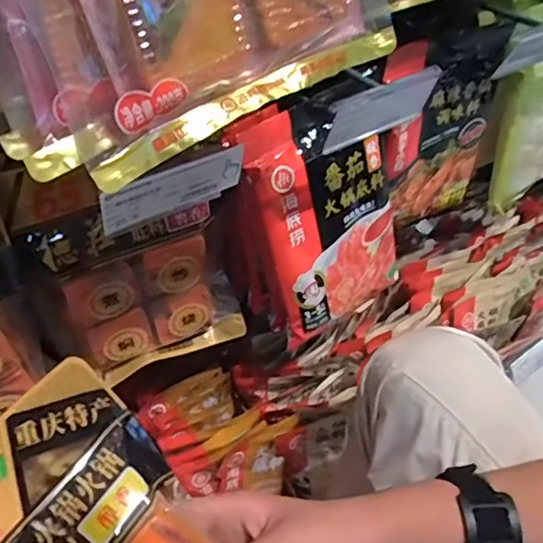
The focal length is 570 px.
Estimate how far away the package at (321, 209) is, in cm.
53.0
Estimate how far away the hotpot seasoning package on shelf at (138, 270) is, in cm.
49.9
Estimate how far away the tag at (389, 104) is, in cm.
41.8
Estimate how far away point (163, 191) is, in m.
0.349
